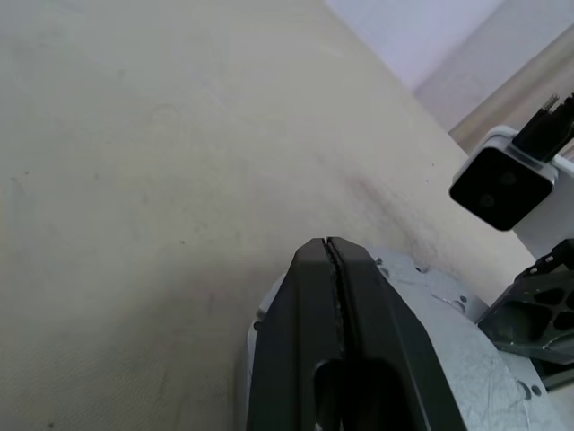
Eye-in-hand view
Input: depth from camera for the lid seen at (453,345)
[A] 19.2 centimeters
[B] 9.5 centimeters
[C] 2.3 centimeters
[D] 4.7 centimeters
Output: B
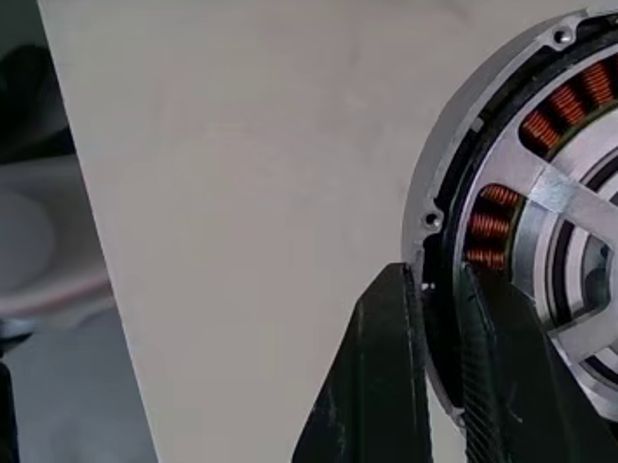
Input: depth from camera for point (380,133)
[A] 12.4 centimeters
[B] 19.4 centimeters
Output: B
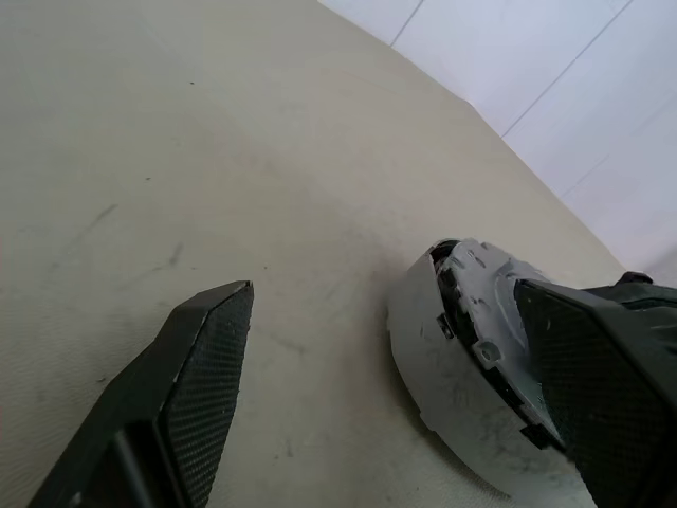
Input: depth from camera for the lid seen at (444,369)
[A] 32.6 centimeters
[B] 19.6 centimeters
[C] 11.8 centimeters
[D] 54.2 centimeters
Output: C
